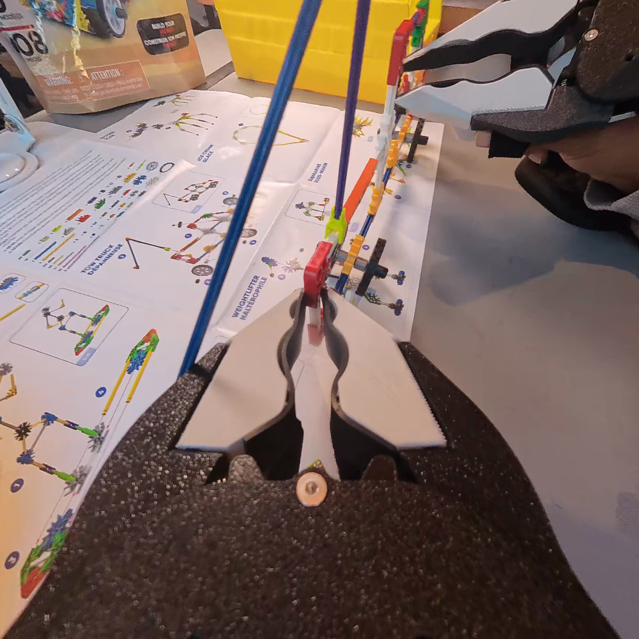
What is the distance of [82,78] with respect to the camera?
35.5 centimetres

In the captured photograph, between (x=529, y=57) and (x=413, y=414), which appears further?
(x=529, y=57)

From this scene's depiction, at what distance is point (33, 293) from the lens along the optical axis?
0.220m

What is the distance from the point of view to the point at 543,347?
0.197 meters

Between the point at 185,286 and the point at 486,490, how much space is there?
23.3cm

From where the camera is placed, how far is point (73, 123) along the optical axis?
37.0cm

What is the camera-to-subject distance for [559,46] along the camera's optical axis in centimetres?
17.6

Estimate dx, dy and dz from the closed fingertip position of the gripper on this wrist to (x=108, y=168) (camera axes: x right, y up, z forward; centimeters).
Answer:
(-24.4, 16.0, 15.7)

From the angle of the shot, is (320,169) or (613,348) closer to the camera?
(613,348)

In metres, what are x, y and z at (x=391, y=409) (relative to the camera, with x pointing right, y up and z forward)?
(0.020, -0.024, 0.073)

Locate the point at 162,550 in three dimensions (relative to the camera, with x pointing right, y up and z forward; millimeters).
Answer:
(-26, -38, 44)

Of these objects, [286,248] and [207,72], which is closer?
[286,248]

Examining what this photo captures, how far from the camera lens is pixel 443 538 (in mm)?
46

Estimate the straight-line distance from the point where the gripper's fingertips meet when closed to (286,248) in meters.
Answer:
0.113

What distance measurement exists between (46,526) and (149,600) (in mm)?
171

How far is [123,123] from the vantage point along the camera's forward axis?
1.206 ft

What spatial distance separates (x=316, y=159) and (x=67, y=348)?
1.005ft

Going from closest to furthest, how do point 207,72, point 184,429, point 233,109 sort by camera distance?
point 184,429 → point 233,109 → point 207,72

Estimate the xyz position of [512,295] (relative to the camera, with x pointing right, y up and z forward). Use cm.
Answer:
(15.8, 2.0, 22.1)

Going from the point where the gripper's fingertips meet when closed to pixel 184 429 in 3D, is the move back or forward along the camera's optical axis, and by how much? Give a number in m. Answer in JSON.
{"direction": "back", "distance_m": 0.086}

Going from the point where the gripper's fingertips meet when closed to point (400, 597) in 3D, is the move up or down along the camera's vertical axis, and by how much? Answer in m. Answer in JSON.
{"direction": "down", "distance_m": 0.056}

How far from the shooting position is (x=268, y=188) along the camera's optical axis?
29.5 centimetres

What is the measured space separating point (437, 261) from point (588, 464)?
168mm

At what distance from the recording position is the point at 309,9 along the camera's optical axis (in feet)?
0.207

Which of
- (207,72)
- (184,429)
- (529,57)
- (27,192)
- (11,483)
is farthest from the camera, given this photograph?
(207,72)

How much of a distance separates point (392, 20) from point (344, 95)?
0.103m

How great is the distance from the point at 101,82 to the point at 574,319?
610 mm
